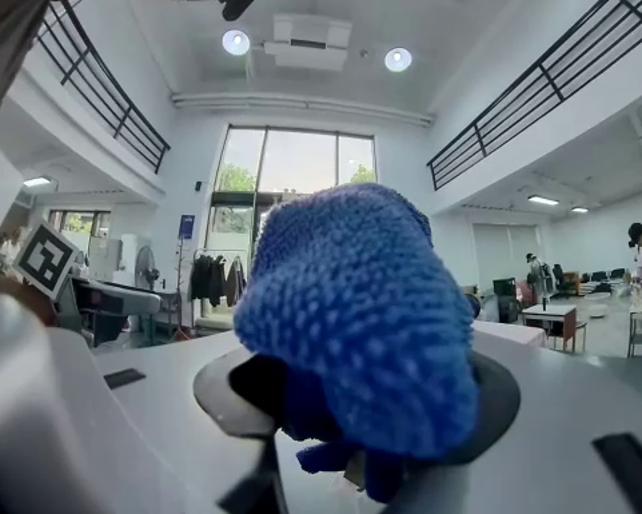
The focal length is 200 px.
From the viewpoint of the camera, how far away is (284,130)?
13.636ft

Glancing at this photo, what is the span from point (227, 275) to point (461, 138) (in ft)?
15.909

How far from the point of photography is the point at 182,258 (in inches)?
136.40

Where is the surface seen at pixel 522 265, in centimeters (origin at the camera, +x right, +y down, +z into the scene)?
(548.7, 47.8, 398.8)

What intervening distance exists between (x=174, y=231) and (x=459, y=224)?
600.3cm

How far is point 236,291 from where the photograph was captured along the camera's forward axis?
3.254 metres

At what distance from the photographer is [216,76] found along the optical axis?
3602mm

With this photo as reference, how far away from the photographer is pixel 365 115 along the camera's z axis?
3937 mm

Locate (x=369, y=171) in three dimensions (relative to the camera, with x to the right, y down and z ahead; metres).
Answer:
(1.062, -1.928, 4.189)

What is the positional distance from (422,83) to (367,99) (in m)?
1.418

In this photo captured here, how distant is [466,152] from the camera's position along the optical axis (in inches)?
108.98

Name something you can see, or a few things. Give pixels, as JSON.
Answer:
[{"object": "cloth", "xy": [359, 321]}]

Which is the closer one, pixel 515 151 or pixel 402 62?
pixel 515 151

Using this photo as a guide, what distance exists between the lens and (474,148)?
2.554 meters

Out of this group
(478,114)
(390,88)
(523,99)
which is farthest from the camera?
(390,88)

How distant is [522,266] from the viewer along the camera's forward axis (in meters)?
3.981

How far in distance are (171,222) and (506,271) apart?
767.3 centimetres

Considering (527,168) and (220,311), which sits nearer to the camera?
(527,168)
